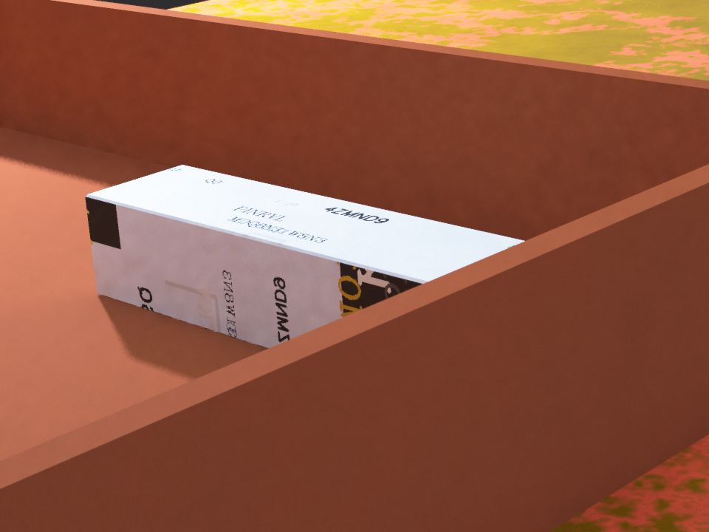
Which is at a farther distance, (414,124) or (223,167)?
(223,167)

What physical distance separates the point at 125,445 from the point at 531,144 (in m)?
0.318

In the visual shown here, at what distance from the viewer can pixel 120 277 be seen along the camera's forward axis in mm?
583

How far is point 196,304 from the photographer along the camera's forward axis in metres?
0.555

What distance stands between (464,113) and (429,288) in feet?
0.830

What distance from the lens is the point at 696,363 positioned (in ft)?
1.473

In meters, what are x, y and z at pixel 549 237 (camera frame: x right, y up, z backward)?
(0.048, 0.007, -0.401)

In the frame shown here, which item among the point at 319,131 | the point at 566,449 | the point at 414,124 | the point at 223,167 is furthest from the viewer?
the point at 223,167

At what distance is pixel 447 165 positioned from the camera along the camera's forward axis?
630 millimetres

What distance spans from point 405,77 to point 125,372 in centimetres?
17.9

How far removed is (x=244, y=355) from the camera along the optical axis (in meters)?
0.532

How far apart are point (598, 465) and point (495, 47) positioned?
1.921 ft

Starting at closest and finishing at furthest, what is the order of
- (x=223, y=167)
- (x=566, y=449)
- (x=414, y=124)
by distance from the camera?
(x=566, y=449), (x=414, y=124), (x=223, y=167)

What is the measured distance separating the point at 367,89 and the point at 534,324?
274 millimetres

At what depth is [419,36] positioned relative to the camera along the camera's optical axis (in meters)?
1.026

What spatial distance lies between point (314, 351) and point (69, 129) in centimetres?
49.5

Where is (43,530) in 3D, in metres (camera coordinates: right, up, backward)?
(-0.057, -0.049, -0.297)

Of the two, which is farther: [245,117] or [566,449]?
[245,117]

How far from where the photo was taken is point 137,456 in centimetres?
31.0

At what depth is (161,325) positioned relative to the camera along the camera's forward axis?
56.3 cm

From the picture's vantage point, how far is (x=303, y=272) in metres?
0.511

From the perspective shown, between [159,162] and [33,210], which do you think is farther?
[159,162]

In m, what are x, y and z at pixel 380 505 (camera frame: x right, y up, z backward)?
(0.006, -0.054, -0.364)
